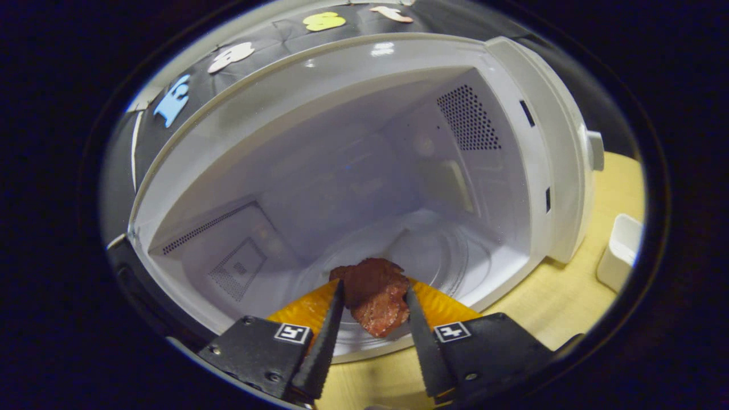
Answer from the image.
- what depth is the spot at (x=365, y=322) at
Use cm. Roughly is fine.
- Looking through the camera, the spot at (x=365, y=322) is about 10 cm away.
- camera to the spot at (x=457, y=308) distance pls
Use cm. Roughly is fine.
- The spot at (x=457, y=308) is at a depth of 8 cm.
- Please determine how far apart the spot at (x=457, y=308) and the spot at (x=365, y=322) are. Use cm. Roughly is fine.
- The Euclidean distance from the spot at (x=457, y=308) to the spot at (x=365, y=322) measures 6 cm.
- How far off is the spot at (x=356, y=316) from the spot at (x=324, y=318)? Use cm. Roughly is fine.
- The spot at (x=356, y=316) lies at a distance from the spot at (x=324, y=318) of about 4 cm.
